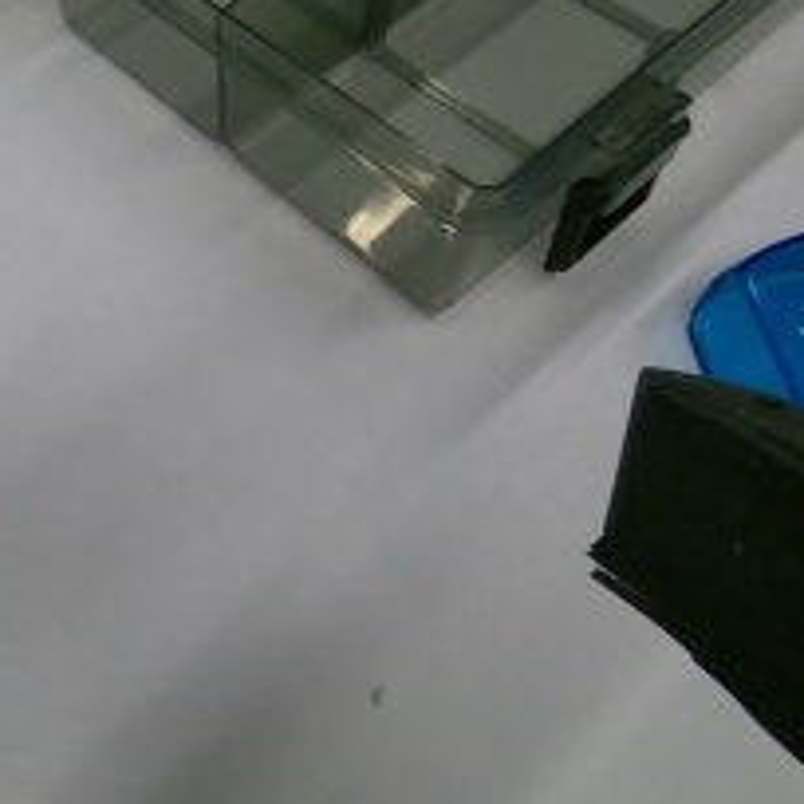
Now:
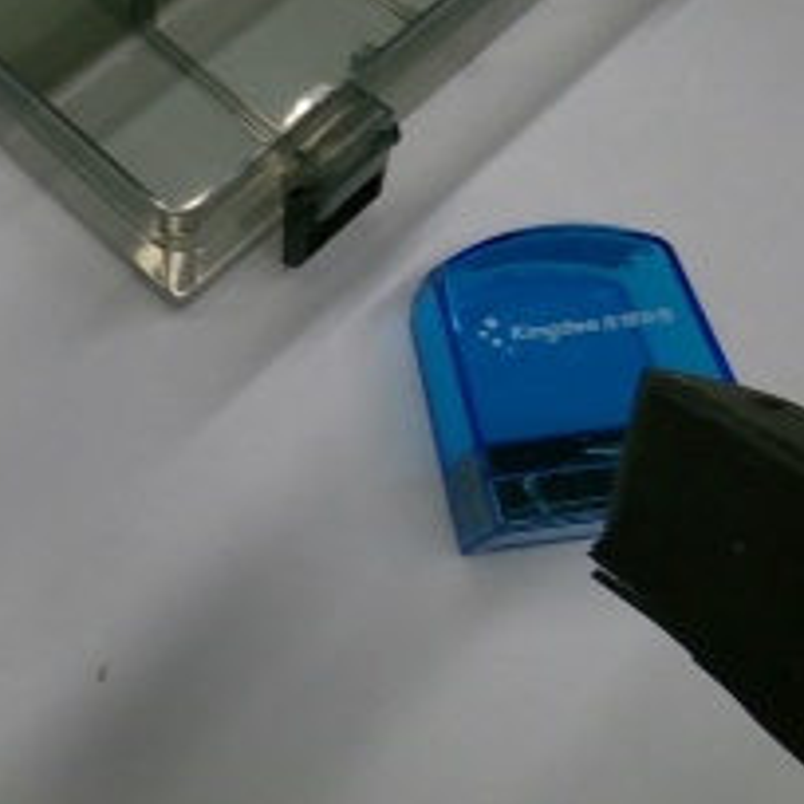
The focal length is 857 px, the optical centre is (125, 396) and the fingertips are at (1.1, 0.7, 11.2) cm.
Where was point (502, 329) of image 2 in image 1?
out of view
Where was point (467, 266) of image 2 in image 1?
[771, 264]
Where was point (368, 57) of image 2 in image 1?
[656, 52]
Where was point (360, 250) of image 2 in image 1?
[622, 259]
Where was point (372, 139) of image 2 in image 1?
[666, 130]
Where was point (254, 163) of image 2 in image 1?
[545, 147]
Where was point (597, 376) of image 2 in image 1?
out of view
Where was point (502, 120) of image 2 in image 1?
[764, 132]
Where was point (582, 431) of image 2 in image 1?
out of view
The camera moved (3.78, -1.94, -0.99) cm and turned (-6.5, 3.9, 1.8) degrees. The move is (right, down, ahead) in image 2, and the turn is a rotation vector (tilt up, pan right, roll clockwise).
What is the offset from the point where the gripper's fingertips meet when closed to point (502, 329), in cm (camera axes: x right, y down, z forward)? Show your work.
Same point in image 1: out of view, so can't triangulate
Estimated depth ≈ 15.8 cm
Right of the camera = (x - centre x) × depth / focal length = (502 - 125) × 15.8 / 857 = 7.0 cm
Down from the camera = (y - centre y) × depth / focal length = (329 - 396) × 15.8 / 857 = -1.2 cm
Offset = (right, down, depth) - fingertips = (7.0, -1.2, 15.8) - (1.1, 0.7, 11.2) = (5.9, -1.9, 4.6) cm
Would closing now pinch that exact spot? no
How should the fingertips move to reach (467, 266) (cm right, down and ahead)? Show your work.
Same point in image 1: (771, 264)
Lens distortion: small
Without the rotation = (771, 264) rotated by (6.5, -3.9, -1.8) degrees = (693, 152)
Shift in x = 693 - 467 = 226 px
Pixels from centre = 693 - 125 = 568 px
Depth = (focal length × move right - pixels from centre × move ahead) / shift = (857 × 3.78 - 568 × (-0.99)) / 226 = (3239.46 - (-562.32)) / 226 = 3801.78 / 226 = 16.8 cm
Right of the camera = (x - centre x) × depth / focal length = (467 - 125) × 16.8 / 857 = 6.7 cm
Down from the camera = (y - centre y) × depth / focal length = (266 - 396) × 16.8 / 857 = -2.5 cm
Offset = (right, down, depth) - fingertips = (6.7, -2.5, 16.8) - (1.1, 0.7, 11.2) = (5.6, -3.2, 5.6) cm
Would closing now pinch that exact spot? no
